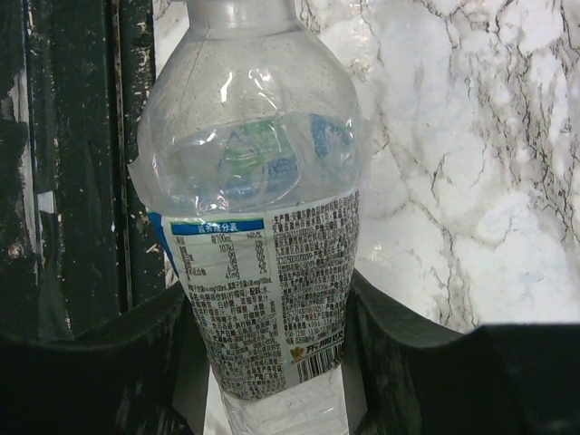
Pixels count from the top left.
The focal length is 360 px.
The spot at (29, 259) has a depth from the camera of 261 mm.
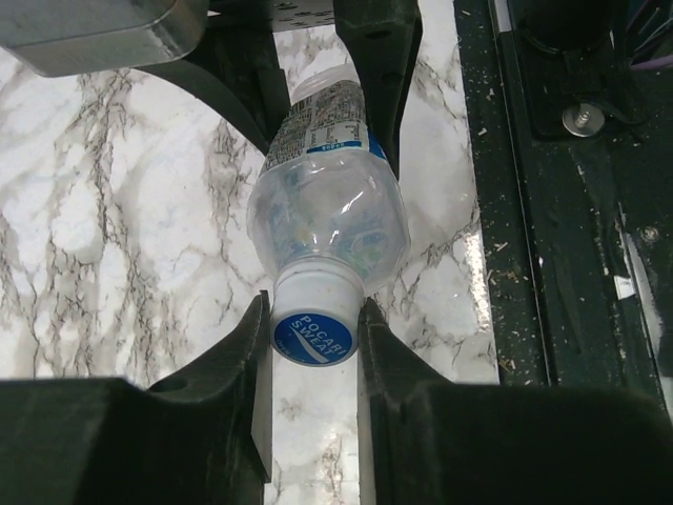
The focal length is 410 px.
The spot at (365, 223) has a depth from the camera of 147 mm.
